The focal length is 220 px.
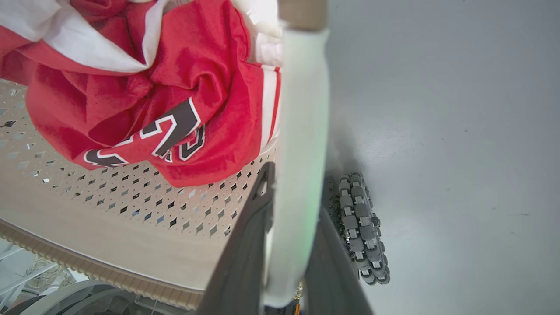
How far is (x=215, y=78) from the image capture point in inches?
6.98

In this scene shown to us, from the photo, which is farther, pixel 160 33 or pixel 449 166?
pixel 449 166

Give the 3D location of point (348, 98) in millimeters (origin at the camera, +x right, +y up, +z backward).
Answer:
(130, 103, -393)

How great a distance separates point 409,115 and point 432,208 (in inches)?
8.41

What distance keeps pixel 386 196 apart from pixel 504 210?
0.230m

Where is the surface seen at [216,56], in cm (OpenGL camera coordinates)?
(-5.1, 8.3, -17.9)

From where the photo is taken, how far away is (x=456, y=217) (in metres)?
0.442

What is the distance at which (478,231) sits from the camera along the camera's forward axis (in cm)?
44.4

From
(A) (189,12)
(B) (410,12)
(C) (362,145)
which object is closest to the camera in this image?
(A) (189,12)

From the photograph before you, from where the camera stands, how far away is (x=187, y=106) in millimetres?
173

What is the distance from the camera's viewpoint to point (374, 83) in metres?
0.374

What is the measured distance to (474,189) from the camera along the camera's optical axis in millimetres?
407

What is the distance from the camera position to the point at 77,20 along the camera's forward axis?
144mm

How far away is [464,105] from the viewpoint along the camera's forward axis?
35.5 centimetres

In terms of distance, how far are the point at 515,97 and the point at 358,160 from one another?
27.0 cm

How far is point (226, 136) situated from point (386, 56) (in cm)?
31.3

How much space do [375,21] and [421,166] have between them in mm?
277

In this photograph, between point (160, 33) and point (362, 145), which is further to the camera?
point (362, 145)

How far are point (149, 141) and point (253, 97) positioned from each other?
0.092m

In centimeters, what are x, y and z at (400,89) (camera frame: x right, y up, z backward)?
(21.2, 11.4, -36.9)

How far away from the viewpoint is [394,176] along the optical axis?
1.430ft

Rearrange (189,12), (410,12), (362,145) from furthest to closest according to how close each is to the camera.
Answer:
(362,145), (410,12), (189,12)

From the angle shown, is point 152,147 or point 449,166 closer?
point 152,147
